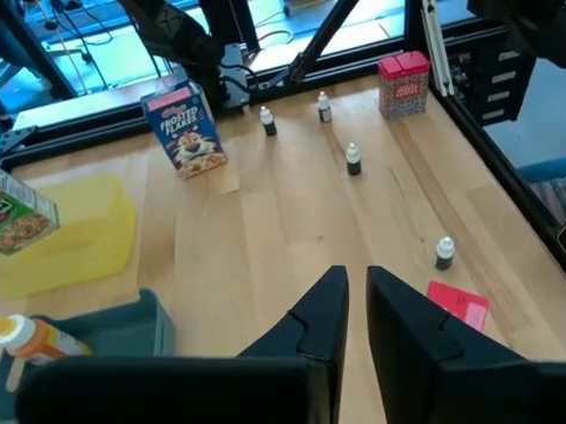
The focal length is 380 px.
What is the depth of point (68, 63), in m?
2.315
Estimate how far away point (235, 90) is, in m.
0.649
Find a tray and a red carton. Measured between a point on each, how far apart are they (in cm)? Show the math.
Tray: at (127, 330), depth ≈ 42.3 cm
Red carton: at (402, 68), depth ≈ 53.3 cm
Gap in the image plane ≈ 47.0 cm
Depth gap = 53.3 − 42.3 = 11.0 cm
Distance = √(gap in the image plane² + depth gap²) = √(47.0² + 11.0²) = 48.3 cm
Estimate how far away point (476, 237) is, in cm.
44.2
